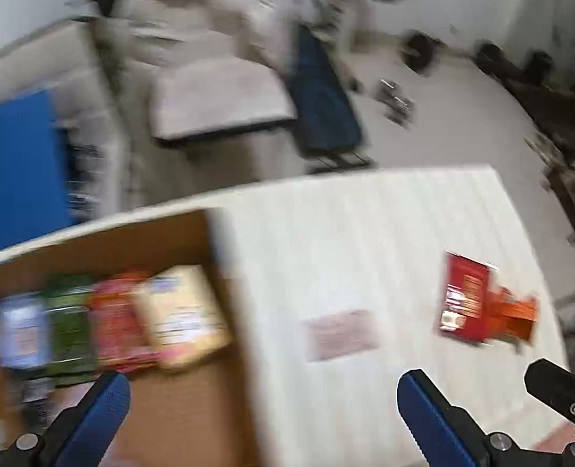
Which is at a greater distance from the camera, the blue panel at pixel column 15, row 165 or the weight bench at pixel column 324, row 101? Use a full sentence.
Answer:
Between the weight bench at pixel column 324, row 101 and the blue panel at pixel column 15, row 165, the one that lies farther from the camera is the weight bench.
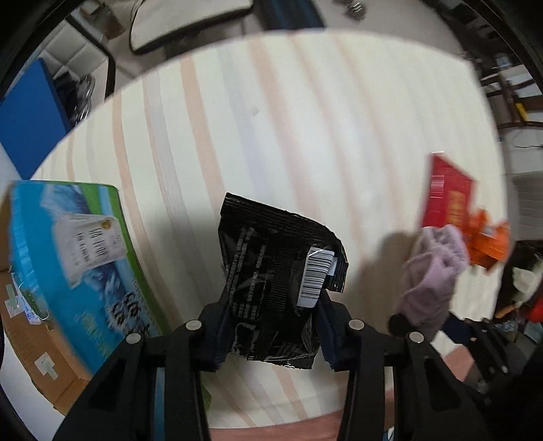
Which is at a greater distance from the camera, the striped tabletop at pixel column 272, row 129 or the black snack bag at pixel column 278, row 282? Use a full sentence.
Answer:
Between the black snack bag at pixel column 278, row 282 and the striped tabletop at pixel column 272, row 129, the one that lies farther from the camera is the striped tabletop.
